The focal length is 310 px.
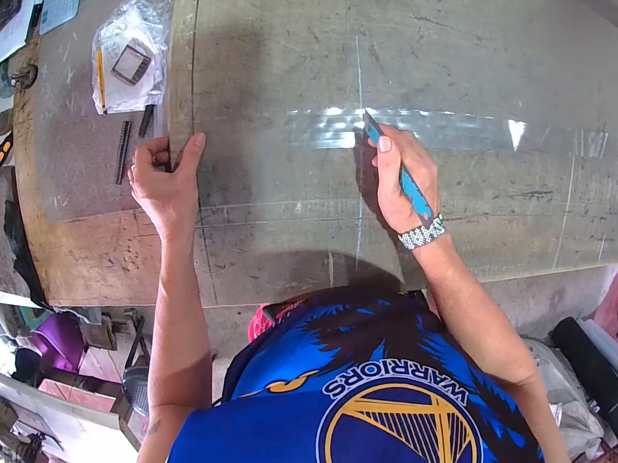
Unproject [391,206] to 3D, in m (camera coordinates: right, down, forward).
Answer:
(0.089, -0.028, 0.326)

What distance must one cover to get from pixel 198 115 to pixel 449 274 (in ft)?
1.174

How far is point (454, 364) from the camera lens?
21.8 centimetres

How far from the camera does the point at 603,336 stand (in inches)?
55.43

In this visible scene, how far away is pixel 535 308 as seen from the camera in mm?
1508

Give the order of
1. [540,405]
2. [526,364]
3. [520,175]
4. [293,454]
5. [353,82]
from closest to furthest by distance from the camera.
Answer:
[293,454] < [540,405] < [526,364] < [353,82] < [520,175]

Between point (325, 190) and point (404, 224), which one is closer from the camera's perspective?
point (404, 224)

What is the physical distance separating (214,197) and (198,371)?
8.62 inches

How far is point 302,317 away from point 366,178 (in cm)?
19.3

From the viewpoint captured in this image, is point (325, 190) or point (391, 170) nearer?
point (391, 170)

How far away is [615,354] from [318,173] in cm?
239.7

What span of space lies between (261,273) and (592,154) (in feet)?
2.063

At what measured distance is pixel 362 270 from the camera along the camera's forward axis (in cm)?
43.6

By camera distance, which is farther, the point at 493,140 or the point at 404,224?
the point at 493,140

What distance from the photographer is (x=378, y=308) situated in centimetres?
31.8

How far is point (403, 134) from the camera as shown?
32.5cm

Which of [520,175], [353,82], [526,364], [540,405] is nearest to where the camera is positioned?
[540,405]

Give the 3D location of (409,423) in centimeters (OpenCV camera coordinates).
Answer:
(6.0, 12.2, 16.1)

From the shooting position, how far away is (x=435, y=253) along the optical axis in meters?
0.326

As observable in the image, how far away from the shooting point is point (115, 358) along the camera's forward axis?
156.5 cm

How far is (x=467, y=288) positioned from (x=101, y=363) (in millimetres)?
2141

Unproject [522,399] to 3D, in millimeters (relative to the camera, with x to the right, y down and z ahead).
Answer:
(224, 180, 236)

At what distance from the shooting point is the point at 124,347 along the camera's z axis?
5.225 ft
